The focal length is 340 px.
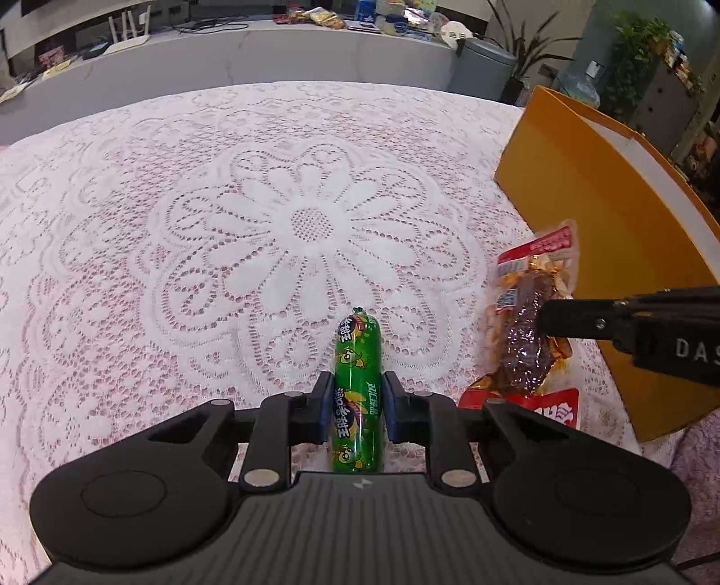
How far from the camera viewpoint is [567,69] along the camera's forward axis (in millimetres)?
1476

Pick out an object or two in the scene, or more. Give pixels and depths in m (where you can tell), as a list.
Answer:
- lace tablecloth [270, 225]
- orange box [585, 212]: 0.211 m
- green sausage stick [358, 392]: 0.135 m

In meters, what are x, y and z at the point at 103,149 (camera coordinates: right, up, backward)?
(-0.271, 0.158, -0.247)

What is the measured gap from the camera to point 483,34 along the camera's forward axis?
1.302m

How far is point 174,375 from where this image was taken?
0.151 metres

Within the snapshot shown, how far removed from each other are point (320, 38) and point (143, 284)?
1351 mm

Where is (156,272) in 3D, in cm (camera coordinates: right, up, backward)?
(-12.9, 1.7, -18.2)

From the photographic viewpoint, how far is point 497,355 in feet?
0.550

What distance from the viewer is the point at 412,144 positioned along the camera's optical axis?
316 mm

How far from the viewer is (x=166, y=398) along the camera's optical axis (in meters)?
0.144

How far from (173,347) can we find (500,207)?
28.0 cm

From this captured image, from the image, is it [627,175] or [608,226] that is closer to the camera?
[627,175]

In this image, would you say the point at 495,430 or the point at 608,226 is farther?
the point at 608,226

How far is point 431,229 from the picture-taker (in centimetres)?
24.2

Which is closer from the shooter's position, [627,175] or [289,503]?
[289,503]

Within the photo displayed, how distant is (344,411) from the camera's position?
0.434ft

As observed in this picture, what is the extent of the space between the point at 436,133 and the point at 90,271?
0.360m

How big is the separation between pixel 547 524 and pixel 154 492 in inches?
2.89
